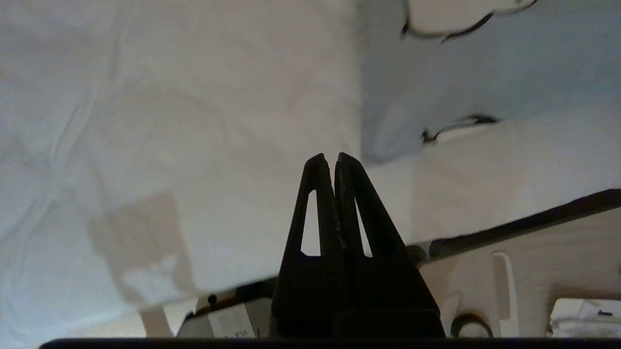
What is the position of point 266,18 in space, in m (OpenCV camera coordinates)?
(-0.063, -0.217, 0.428)

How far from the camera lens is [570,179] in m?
0.39

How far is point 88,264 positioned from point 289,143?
0.35 metres

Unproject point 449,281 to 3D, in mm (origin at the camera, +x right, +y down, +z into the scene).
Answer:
(214, 164, 484)

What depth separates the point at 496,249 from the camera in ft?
1.55

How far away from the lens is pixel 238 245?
0.45 meters

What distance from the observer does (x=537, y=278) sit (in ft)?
1.53

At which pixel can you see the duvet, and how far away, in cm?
(194, 97), 44.0 cm

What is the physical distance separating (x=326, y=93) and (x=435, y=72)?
0.15 meters

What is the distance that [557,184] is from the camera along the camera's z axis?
0.40m

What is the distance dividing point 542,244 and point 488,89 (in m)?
0.30

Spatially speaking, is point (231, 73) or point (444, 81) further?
point (231, 73)

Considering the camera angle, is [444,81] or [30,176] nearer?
[444,81]

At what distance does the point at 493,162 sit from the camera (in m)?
0.40

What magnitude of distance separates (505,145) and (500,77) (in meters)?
0.12

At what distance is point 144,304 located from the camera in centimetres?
48.2

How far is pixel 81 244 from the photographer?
460 mm

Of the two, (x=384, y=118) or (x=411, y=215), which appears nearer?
(x=384, y=118)
